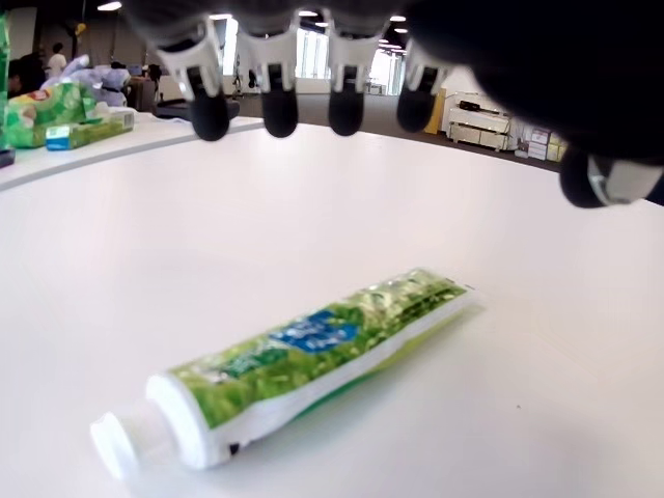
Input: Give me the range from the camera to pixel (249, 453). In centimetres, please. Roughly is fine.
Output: Looks like 11 centimetres.
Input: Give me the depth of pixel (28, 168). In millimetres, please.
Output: Maybe 382 millimetres.
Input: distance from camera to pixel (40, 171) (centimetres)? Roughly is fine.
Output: About 37 centimetres.
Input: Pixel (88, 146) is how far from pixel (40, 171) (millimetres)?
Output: Estimated: 145 millimetres.
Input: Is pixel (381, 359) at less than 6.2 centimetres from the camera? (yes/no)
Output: no
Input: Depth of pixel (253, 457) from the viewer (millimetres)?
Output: About 113 millimetres from the camera.
